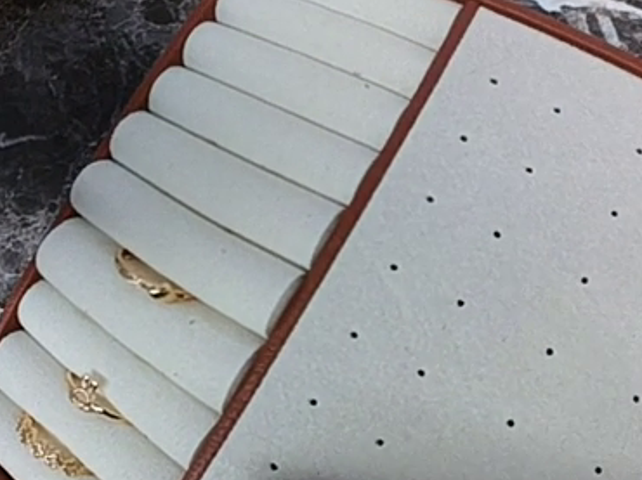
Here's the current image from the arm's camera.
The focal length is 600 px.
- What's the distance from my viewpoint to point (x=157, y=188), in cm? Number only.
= 12.6
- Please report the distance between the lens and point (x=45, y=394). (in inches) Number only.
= 4.7
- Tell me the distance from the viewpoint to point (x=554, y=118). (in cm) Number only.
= 11.1
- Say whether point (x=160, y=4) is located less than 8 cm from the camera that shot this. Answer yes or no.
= no
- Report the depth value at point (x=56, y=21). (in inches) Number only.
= 7.1
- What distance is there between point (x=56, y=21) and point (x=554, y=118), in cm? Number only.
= 16.1
